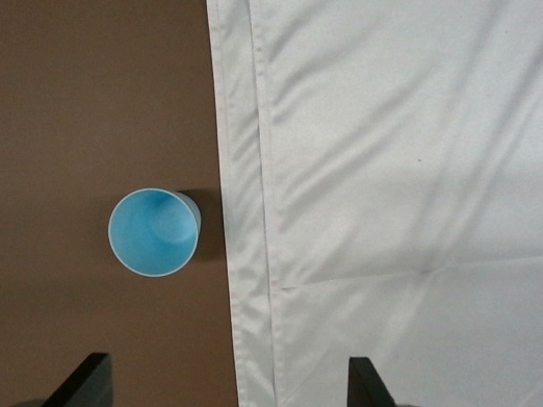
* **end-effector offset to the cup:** left: 0.10 m / up: 0.03 m / forward: 0.26 m
